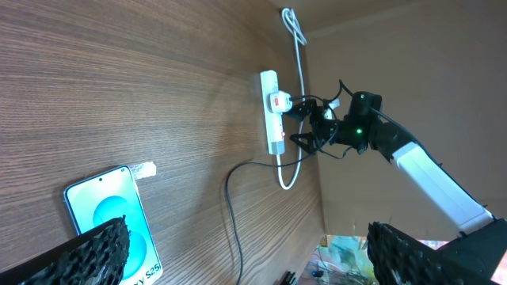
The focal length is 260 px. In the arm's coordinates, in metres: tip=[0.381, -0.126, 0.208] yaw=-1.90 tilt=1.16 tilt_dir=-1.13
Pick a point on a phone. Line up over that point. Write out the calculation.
Phone: at (101, 198)
Where the gripper would land: (19, 215)
Gap right in the picture ~ 0.060 m
Gap up in the picture ~ 0.015 m
Picture right, in the arm's axes = (cos(yaw), sin(yaw)) = (cos(-1.90), sin(-1.90)) = (-0.323, -0.946)
Picture up, in the arm's axes = (-sin(yaw), cos(yaw)) = (0.946, -0.323)
Move = gap right * picture right + gap up * picture up = 0.060 * (-0.323, -0.946) + 0.015 * (0.946, -0.323) = (-0.005, -0.062) m
Target = tip + move = (0.381, -0.126) + (-0.005, -0.062) = (0.376, -0.188) m
Distance to move = sqrt((-0.005)**2 + (-0.062)**2) = 0.062 m
Lined up already (within 0.02 m)? 0.062 >= 0.02, so no
